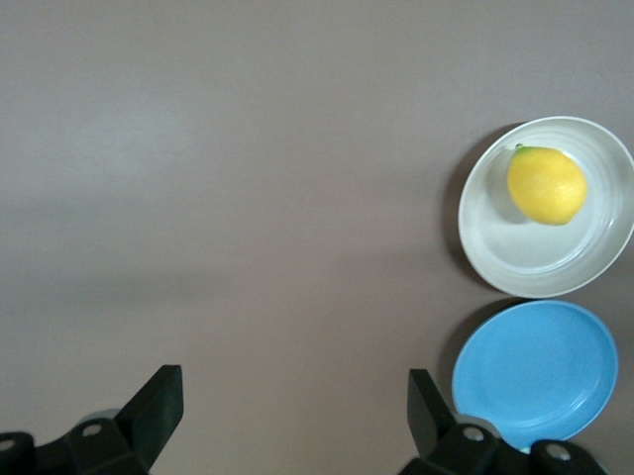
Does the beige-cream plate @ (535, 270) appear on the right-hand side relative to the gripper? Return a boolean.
true
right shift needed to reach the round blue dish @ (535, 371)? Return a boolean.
true
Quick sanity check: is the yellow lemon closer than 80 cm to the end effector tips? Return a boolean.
true
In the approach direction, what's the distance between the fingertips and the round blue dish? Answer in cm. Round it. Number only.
27
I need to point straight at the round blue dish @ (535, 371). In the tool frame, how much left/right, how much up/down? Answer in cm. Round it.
26 to the right and 11 down
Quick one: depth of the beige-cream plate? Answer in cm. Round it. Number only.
41
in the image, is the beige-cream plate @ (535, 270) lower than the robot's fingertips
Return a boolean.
false
